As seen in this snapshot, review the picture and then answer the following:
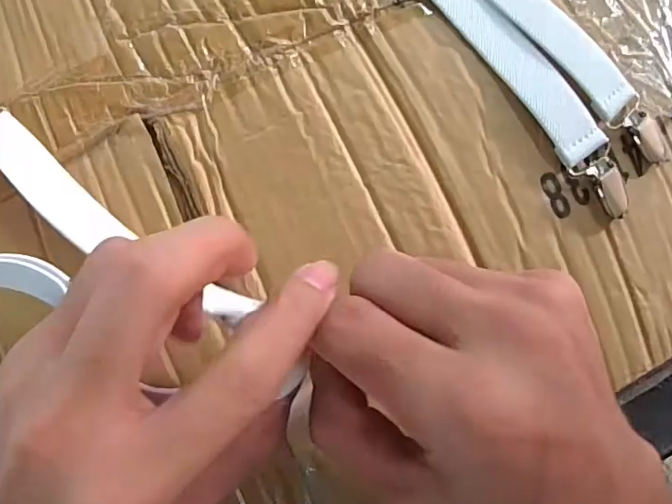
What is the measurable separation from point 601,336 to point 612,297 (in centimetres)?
1.8

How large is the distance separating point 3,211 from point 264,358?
0.615ft

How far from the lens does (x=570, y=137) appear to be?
0.237 meters

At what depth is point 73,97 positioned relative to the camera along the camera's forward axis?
0.249 metres

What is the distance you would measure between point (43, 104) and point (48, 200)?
0.060m

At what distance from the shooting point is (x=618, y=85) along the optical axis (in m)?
0.239

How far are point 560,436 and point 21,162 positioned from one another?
0.796ft

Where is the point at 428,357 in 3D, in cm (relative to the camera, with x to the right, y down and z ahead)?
(2.3, 2.6, 13.7)

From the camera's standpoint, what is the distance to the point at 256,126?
0.805ft

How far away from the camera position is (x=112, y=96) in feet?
0.814

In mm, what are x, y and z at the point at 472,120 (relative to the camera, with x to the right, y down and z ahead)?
(63, -58, 245)

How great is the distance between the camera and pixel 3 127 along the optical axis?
0.780 feet

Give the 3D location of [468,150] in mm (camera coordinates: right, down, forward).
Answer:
(60, -45, 244)

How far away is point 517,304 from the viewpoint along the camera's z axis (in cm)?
14.4

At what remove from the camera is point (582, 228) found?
238mm

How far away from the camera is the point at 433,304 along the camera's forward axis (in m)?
0.149
